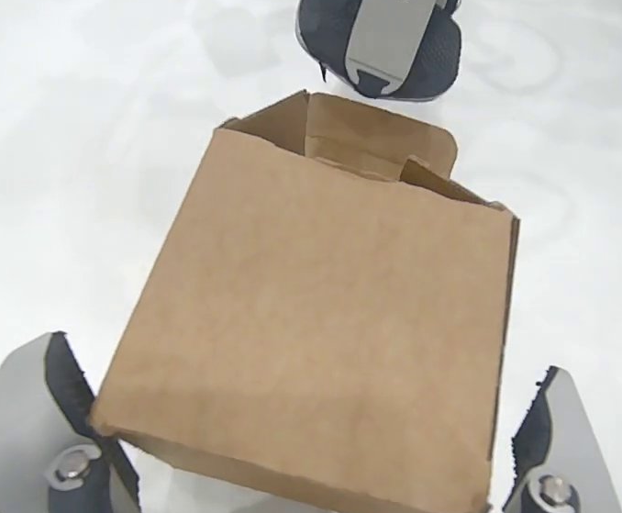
### How much distance separates the camera from the surface at (319, 6) in m? A rough figure will do. Number only.
0.16

### How far back from the lens is the carton at (325, 288) in m? A rough figure will do. Number only.
0.10

### What's the camera depth reading for the surface at (361, 238) in m? A rough figure will do. Number only.
0.11

### So how much further back is the surface at (172, 58) than the surface at (303, 442), then in m? A rough figure will do. Number only.
0.18

### Need to know if the surface at (600, 130) is further from the camera than the surface at (328, 45). Write 1 for yes and 0 for no.
1

### How much distance separates the camera from the surface at (571, 206) in m? A rough figure will do. Number only.
0.23

### I want to know how far the carton at (325, 288) is from the surface at (571, 206). (Unit: m) A rough figure will do. Number only.
0.19

